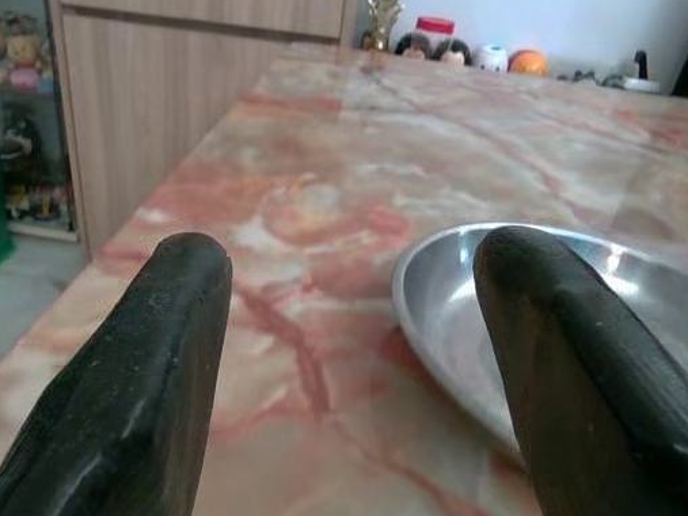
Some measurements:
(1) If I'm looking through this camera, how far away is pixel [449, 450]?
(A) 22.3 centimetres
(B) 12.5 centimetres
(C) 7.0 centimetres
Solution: (A)
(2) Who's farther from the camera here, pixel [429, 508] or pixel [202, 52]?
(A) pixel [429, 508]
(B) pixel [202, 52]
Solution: (B)
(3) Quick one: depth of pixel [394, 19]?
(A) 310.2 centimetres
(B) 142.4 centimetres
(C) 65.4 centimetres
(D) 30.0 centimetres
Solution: (B)
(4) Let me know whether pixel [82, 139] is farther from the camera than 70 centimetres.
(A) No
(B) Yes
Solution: (B)
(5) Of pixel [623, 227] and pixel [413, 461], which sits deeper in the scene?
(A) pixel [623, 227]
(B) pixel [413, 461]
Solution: (A)
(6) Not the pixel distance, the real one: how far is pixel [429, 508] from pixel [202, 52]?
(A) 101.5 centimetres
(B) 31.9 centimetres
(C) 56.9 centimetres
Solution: (A)
